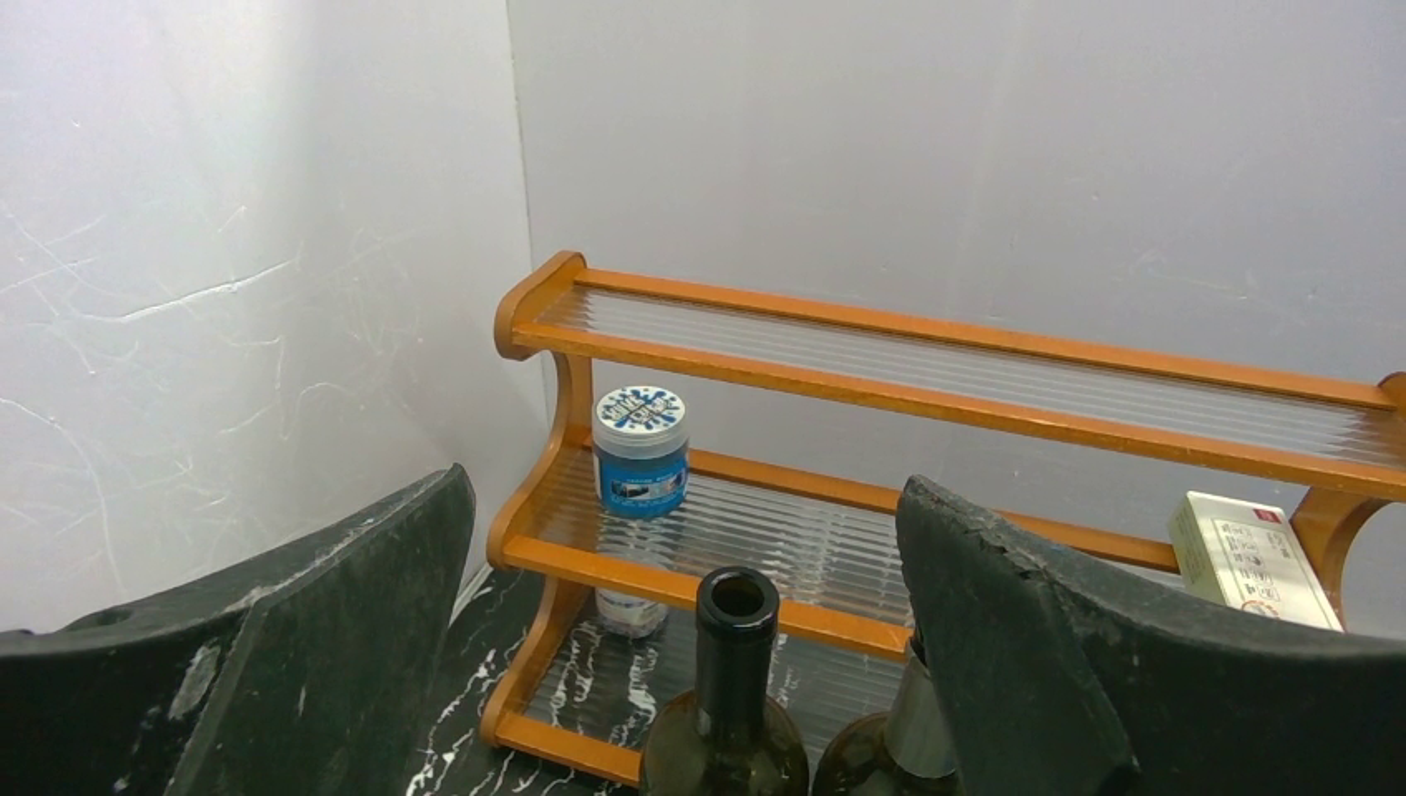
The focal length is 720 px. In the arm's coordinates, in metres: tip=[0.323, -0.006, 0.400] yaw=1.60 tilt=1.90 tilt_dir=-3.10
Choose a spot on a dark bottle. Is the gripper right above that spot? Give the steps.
Dark bottle: at (725, 750)
Where the gripper would land: (668, 744)
Offset right in the image ≈ 0.023 m
Offset up in the image ≈ 0.049 m
Image right, in the arm's axes = (cos(yaw), sin(yaw)) = (cos(1.60), sin(1.60)) = (-0.029, 1.000)
Image up, in the arm's axes = (-sin(yaw), cos(yaw)) = (-1.000, -0.029)
Move = offset right × image right + offset up × image up = 0.023 × (-0.029, 1.000) + 0.049 × (-1.000, -0.029) = (-0.050, 0.022) m
Target = tip + move = (0.323, -0.006) + (-0.050, 0.022) = (0.273, 0.016) m
Length of the move = √((-0.050)² + 0.022²) = 0.055 m
Lined up (within 0.02 m)? 0.055 ≥ 0.02, so no
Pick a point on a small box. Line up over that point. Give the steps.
Small box: at (1242, 559)
Where the gripper would land: (668, 744)
Offset right in the image ≈ 0.330 m
Offset up in the image ≈ 0.183 m
Image right, in the arm's axes = (cos(yaw), sin(yaw)) = (cos(1.60), sin(1.60)) = (-0.029, 1.000)
Image up, in the arm's axes = (-sin(yaw), cos(yaw)) = (-1.000, -0.029)
Move = offset right × image right + offset up × image up = 0.330 × (-0.029, 1.000) + 0.183 × (-1.000, -0.029) = (-0.193, 0.325) m
Target = tip + move = (0.323, -0.006) + (-0.193, 0.325) = (0.130, 0.319) m
Length of the move = √((-0.193)² + 0.325²) = 0.378 m
Lined up before moving (within 0.02 m)? 0.378 ≥ 0.02, so no
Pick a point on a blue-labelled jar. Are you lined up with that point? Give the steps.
Blue-labelled jar: at (637, 430)
Where the gripper would land: (668, 744)
Offset right in the image ≈ -0.023 m
Offset up in the image ≈ 0.259 m
Image right, in the arm's axes = (cos(yaw), sin(yaw)) = (cos(1.60), sin(1.60)) = (-0.029, 1.000)
Image up, in the arm's axes = (-sin(yaw), cos(yaw)) = (-1.000, -0.029)
Move = offset right × image right + offset up × image up = -0.023 × (-0.029, 1.000) + 0.259 × (-1.000, -0.029) = (-0.258, -0.031) m
Target = tip + move = (0.323, -0.006) + (-0.258, -0.031) = (0.065, -0.037) m
Length of the move = √((-0.258)² + (-0.031)²) = 0.260 m
Lined up (within 0.02 m)? 0.260 ≥ 0.02, so no
